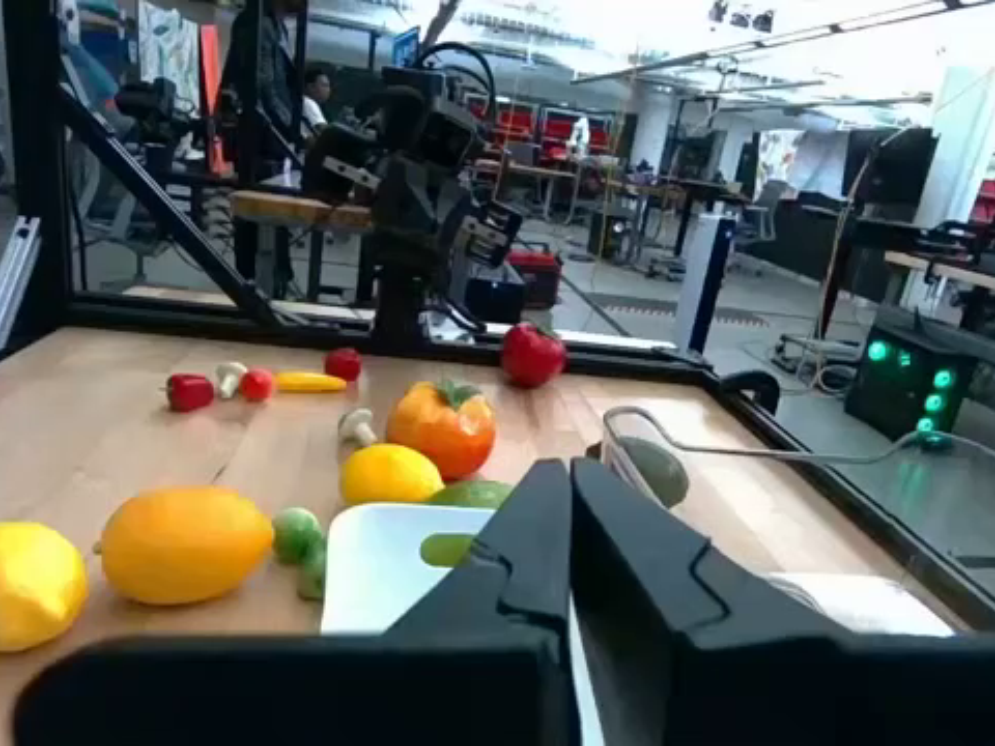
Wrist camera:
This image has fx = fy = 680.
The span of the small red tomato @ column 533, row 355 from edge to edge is 0.071 meters.
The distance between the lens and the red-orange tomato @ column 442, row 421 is 0.497 meters.
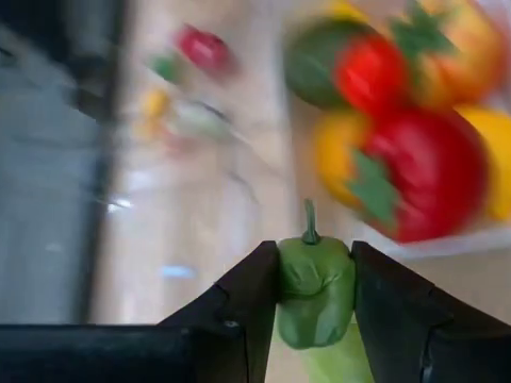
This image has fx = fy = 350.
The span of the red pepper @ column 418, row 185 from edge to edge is 0.055 meters.
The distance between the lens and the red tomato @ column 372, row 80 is 0.152 meters.
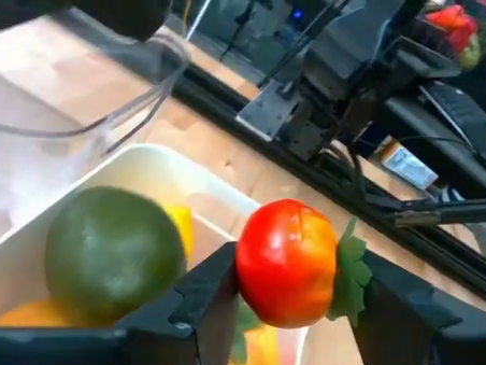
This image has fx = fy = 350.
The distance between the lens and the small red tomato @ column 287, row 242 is 0.088 meters.
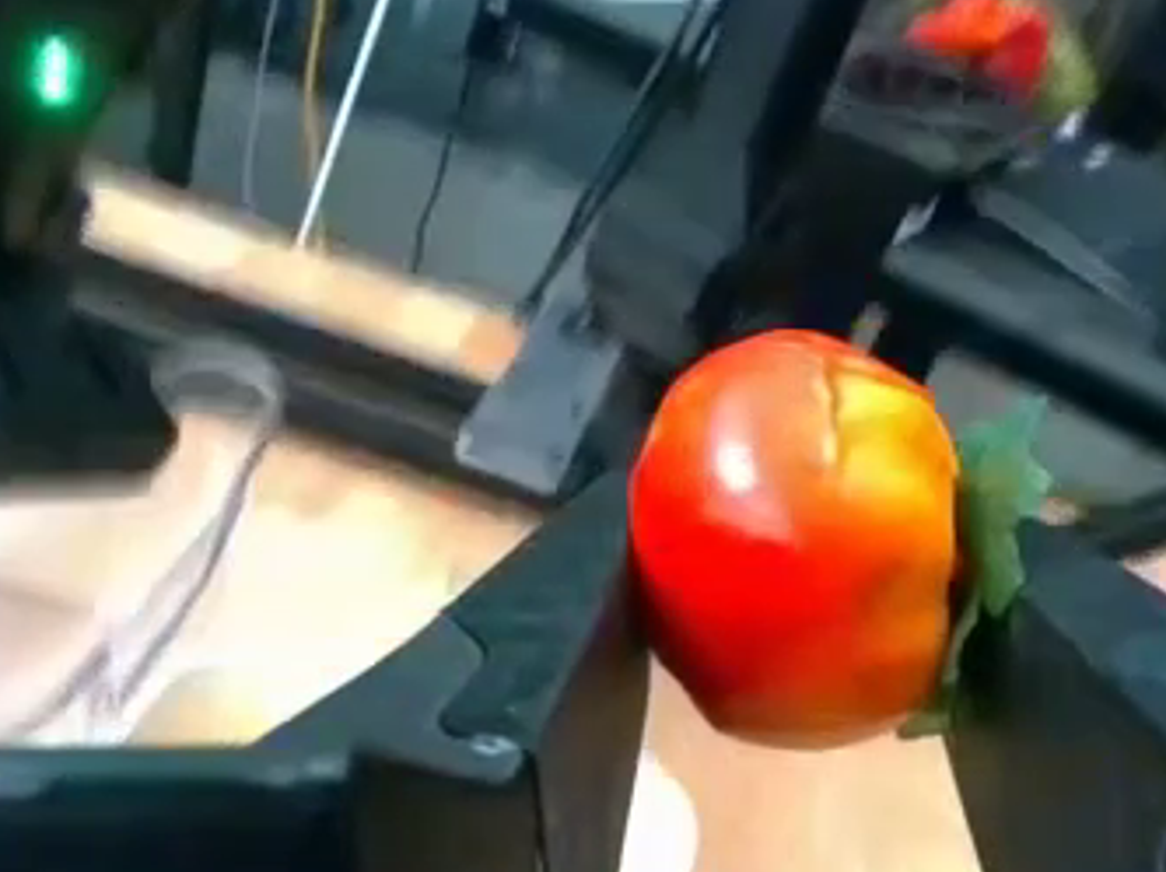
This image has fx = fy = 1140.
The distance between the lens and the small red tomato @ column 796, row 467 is 0.086 meters.
